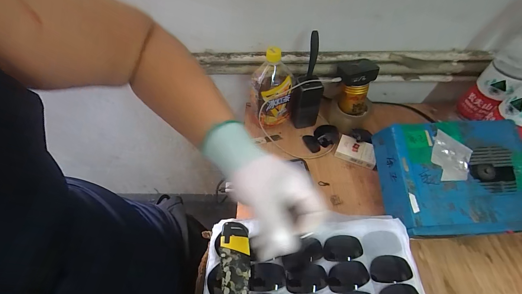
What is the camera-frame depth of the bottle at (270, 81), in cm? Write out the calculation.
Opposite edges: (272, 46), (272, 126)
Actual span across the view ≈ 18.4 cm
Span in pixels = 126 - 46 = 80 px
Focal length ≈ 240 px
Distance from the camera = focal length × actual span / span in pixels = 240 × 18.4 / 80 = 55.2 cm
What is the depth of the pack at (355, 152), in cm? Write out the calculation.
Opposite edges: (336, 147), (376, 160)
Actual span across the view ≈ 9.6 cm
Span in pixels = √((376 - 336)² + (160 - 147)²) = 42 px
Distance from the camera = focal length × actual span / span in pixels = 240 × 9.6 / 42 = 54.9 cm
